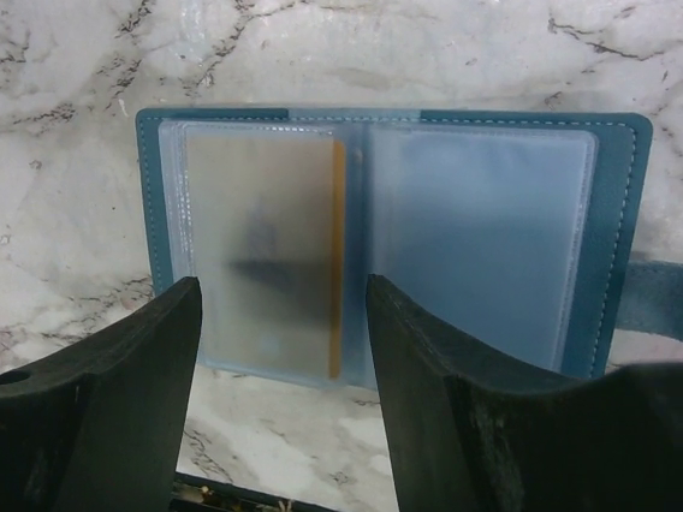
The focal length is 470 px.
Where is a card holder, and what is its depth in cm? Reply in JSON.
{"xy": [499, 216], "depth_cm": 13.4}
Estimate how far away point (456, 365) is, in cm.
7.7
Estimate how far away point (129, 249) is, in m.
0.193
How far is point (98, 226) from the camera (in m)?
0.194
